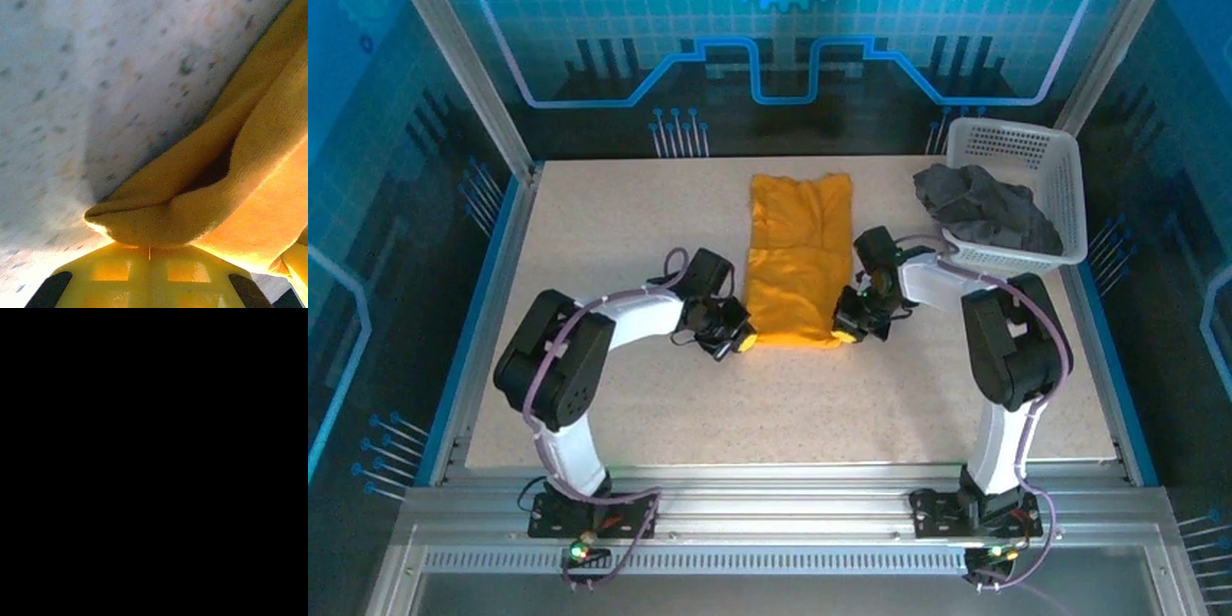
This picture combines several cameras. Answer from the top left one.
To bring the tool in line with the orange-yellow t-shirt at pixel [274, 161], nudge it right.
